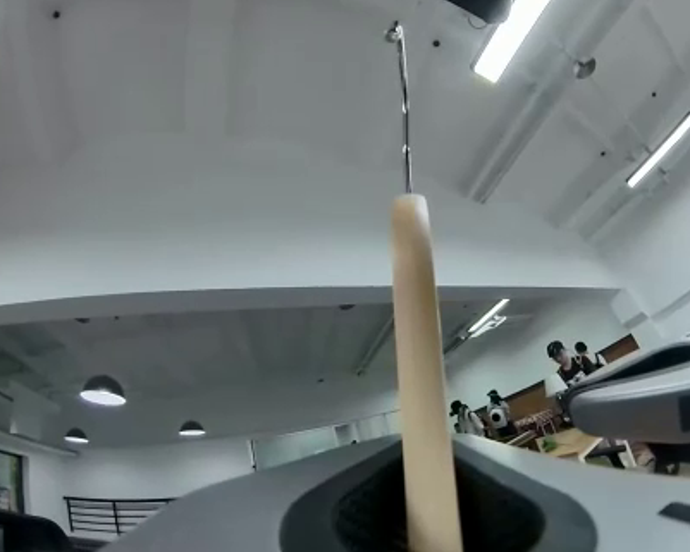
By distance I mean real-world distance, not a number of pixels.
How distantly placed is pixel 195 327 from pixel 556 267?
5.003 meters

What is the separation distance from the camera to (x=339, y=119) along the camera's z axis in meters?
2.281

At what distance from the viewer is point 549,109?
182.0 cm

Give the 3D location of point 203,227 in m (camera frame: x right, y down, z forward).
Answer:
(-0.899, -0.311, 1.667)

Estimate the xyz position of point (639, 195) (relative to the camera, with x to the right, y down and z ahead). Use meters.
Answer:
(4.254, -1.453, 2.324)

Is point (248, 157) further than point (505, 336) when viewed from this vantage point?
No

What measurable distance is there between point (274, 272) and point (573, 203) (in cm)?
395.6

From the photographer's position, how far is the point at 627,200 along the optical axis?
254.7 centimetres

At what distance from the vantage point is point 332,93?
2105 mm

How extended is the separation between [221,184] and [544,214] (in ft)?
12.899

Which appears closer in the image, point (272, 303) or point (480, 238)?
point (272, 303)

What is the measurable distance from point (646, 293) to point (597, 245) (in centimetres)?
116.0

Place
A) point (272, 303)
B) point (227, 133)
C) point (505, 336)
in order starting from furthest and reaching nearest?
point (505, 336), point (227, 133), point (272, 303)

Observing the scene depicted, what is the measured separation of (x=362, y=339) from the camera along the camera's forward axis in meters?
5.120

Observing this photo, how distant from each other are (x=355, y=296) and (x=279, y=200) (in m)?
0.917

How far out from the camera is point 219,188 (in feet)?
6.317

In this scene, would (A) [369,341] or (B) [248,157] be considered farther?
(A) [369,341]

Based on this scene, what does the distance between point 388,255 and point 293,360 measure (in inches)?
165.54

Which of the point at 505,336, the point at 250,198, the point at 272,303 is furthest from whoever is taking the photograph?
the point at 505,336

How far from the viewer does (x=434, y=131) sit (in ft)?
7.665

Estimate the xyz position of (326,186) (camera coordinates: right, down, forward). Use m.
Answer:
(-0.171, -0.731, 2.171)

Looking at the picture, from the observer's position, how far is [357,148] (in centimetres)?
251.3

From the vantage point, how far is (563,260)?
2505 mm
